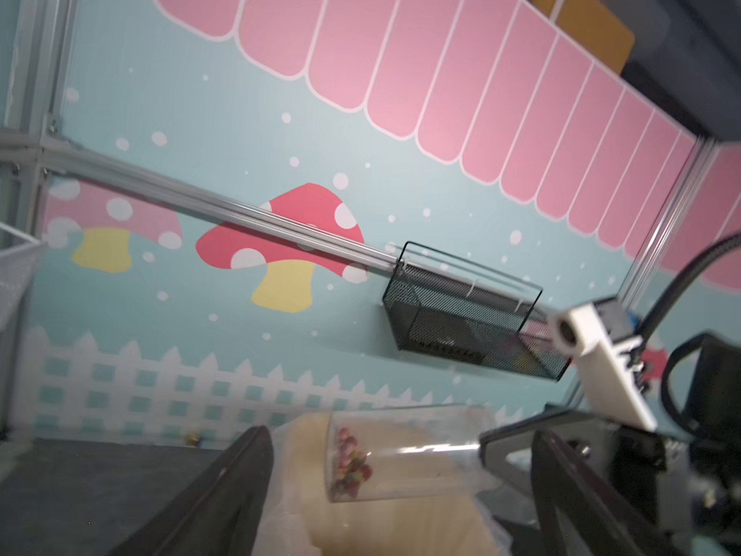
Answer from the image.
Would you say the dried flower tea at (350, 463) is less than 5 centimeters from the gripper's fingertips? No
